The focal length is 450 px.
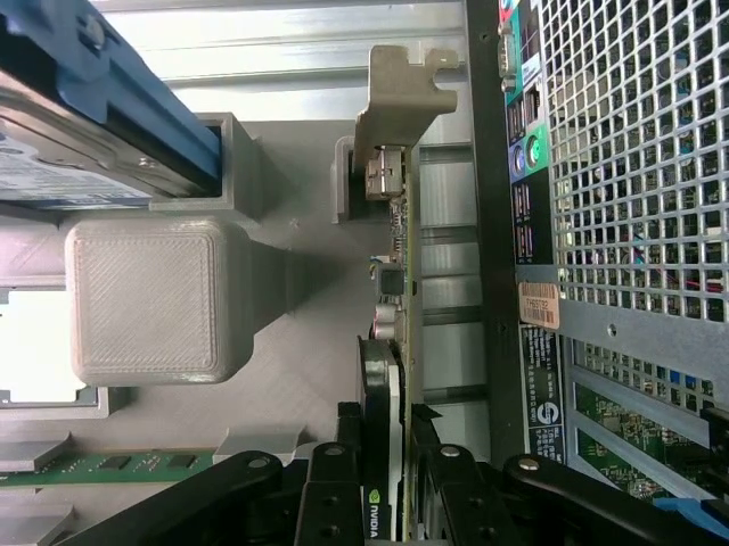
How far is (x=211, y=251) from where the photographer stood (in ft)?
0.258

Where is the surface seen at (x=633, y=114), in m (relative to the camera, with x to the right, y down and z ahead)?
(0.071, -0.043, 0.116)

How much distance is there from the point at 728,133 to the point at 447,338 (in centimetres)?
15.2

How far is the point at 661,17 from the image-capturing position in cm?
10.4

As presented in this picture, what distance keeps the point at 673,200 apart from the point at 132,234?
11.6 centimetres

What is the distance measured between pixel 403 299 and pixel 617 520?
3.22 inches

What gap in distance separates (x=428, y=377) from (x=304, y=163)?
12.2 centimetres

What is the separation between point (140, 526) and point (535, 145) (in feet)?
0.570

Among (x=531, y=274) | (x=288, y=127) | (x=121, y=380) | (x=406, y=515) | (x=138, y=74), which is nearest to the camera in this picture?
(x=121, y=380)

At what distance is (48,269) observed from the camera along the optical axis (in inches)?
8.32

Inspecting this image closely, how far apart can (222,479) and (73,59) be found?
0.089 metres

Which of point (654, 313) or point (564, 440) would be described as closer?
point (654, 313)

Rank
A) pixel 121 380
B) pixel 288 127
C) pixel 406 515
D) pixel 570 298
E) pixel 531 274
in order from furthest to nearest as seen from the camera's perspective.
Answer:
pixel 288 127 > pixel 531 274 > pixel 570 298 > pixel 406 515 > pixel 121 380

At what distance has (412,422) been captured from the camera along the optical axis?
134mm

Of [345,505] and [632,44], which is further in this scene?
[632,44]

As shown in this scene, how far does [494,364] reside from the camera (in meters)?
0.208

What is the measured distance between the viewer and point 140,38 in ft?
0.714

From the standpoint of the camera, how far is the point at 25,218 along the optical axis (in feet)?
0.640

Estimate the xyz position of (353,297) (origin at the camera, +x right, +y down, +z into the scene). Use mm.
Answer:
(-5, 9, 218)

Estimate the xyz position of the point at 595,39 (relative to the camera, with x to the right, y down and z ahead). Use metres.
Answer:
(0.068, -0.071, 0.131)

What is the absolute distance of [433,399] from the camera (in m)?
0.225

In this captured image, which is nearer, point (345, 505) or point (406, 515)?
point (345, 505)

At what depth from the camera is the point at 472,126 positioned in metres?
0.207
